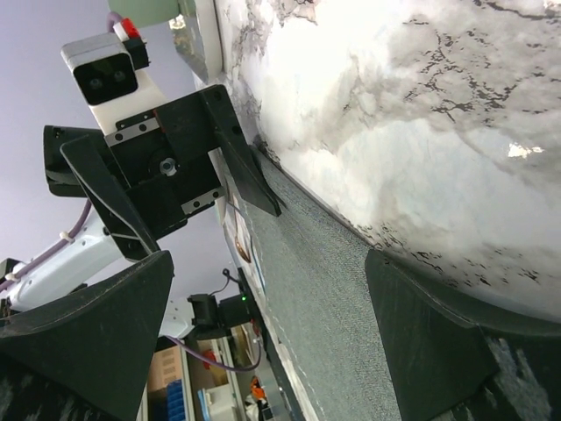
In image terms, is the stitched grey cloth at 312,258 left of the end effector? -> No.
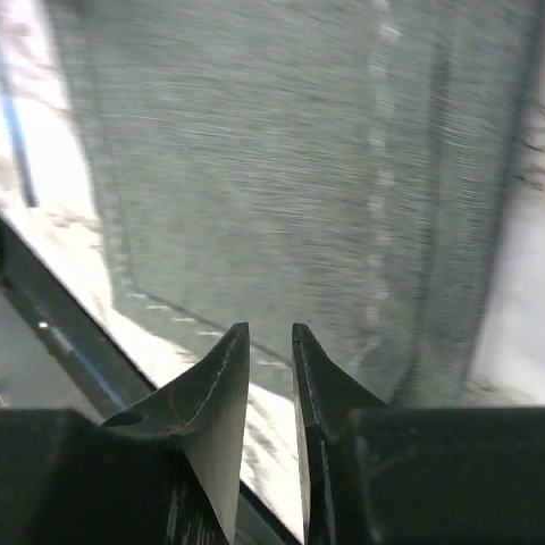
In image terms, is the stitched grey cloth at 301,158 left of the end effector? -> No.
